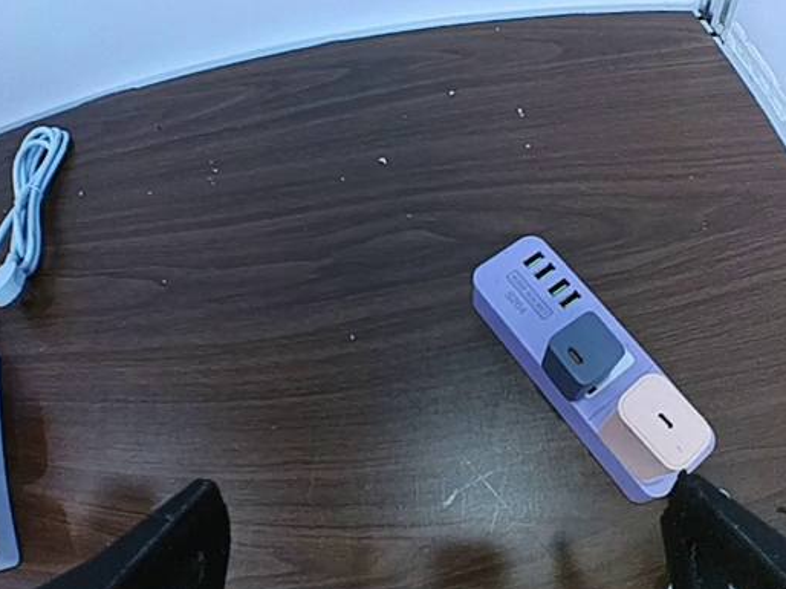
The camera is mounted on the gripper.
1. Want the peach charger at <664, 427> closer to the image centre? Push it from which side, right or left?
right
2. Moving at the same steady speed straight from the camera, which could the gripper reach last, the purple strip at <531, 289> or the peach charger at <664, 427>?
the purple strip
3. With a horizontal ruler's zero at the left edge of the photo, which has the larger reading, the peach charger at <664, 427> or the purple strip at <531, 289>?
the peach charger
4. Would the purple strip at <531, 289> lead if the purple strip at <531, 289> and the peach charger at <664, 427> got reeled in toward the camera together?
no
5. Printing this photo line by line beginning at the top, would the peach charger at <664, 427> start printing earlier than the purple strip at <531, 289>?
no
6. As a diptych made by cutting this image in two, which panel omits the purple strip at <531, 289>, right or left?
left
